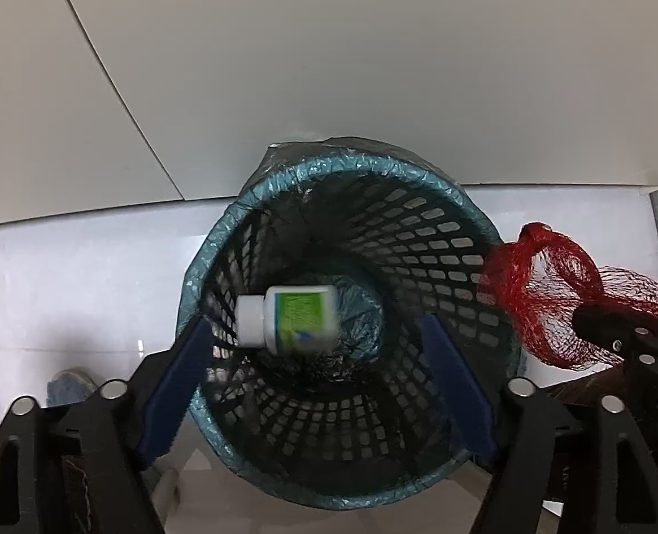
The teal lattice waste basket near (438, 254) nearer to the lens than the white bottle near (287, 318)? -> No
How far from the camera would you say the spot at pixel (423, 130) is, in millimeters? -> 257
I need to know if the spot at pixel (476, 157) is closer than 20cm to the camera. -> No
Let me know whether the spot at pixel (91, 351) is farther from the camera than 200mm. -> Yes
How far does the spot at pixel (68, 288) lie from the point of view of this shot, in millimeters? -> 420
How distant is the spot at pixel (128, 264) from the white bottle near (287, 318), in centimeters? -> 34.6
